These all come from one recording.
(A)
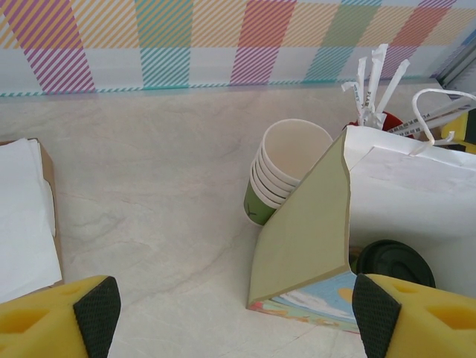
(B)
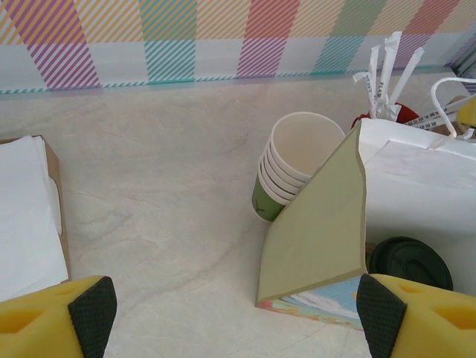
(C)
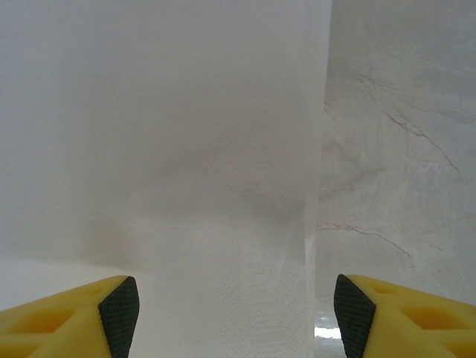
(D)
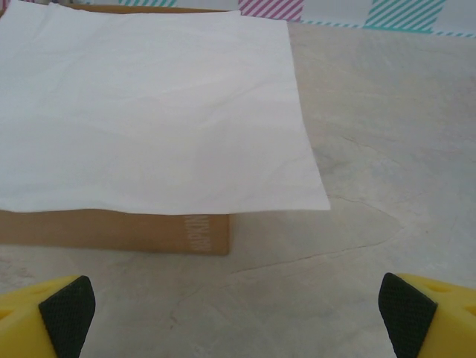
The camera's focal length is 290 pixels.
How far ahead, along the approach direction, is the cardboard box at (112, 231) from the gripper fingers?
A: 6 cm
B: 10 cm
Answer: A
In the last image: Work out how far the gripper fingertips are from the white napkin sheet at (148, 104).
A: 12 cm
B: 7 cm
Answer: A
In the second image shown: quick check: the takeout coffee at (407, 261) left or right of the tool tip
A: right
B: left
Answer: A
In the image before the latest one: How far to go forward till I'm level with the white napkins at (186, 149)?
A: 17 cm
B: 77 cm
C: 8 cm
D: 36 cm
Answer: C
